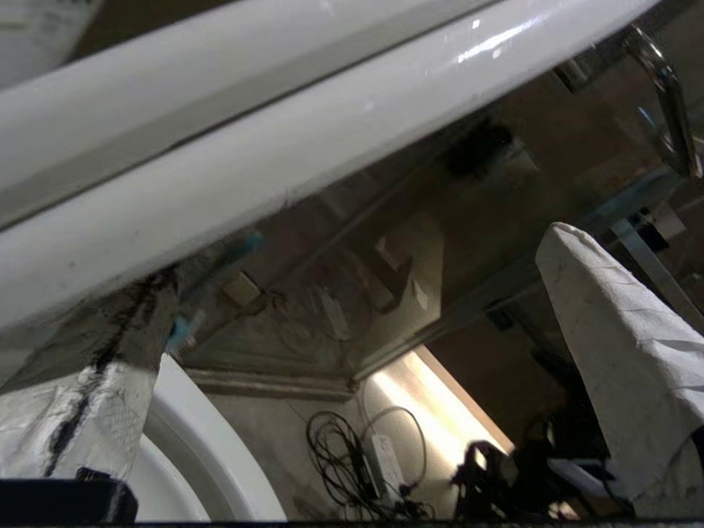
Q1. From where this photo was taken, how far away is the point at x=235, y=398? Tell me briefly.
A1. It's about 1.131 m away.

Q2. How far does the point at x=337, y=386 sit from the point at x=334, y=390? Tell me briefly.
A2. ~0.021 m

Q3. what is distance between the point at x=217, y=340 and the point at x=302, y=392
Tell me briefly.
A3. Close to 0.387 m.

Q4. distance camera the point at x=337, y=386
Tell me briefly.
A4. Roughly 1.416 m.

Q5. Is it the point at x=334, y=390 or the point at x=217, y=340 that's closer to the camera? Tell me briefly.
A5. The point at x=217, y=340, it seems.

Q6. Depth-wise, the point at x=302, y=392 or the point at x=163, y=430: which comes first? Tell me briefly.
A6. That would be the point at x=163, y=430.

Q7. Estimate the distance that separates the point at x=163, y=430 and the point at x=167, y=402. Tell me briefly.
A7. roughly 0.036 m

